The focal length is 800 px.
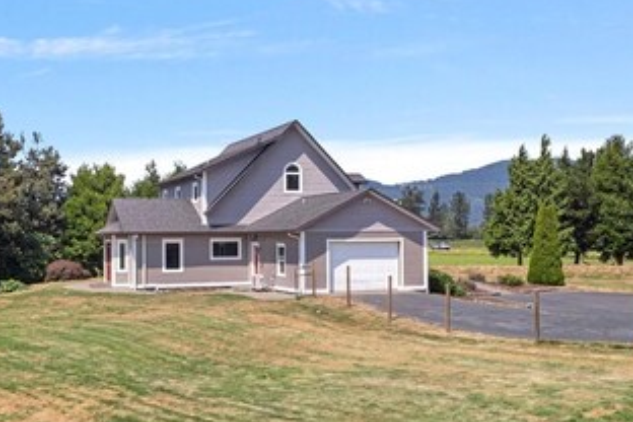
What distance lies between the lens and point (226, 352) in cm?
2048

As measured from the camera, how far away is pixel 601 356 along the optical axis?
66.0ft

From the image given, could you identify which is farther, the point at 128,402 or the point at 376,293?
the point at 376,293

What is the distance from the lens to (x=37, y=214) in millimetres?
57544

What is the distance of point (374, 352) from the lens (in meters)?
20.8

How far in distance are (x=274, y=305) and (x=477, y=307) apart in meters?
7.72

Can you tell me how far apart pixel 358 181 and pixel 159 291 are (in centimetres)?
1303

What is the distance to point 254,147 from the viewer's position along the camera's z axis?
4131 centimetres

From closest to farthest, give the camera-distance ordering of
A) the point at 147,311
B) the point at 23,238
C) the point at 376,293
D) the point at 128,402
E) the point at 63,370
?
the point at 128,402
the point at 63,370
the point at 147,311
the point at 376,293
the point at 23,238

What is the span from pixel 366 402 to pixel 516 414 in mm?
2550

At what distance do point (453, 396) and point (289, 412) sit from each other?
3188 millimetres

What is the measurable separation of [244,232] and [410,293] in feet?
30.9

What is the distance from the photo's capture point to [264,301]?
32.3 m

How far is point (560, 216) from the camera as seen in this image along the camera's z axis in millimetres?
70928

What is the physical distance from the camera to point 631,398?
14.3m

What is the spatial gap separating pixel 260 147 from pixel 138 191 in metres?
34.1

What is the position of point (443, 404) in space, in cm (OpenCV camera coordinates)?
(217, 335, 1408)

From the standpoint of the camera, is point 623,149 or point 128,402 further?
point 623,149

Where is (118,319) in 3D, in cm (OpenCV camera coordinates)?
(-662, 363, 2650)

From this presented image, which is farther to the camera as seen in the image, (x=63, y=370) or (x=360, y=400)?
(x=63, y=370)

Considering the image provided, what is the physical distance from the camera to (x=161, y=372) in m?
17.4

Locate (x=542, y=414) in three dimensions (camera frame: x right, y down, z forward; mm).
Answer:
(3647, 3310, 13304)

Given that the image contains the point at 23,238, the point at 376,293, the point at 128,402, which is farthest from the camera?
the point at 23,238
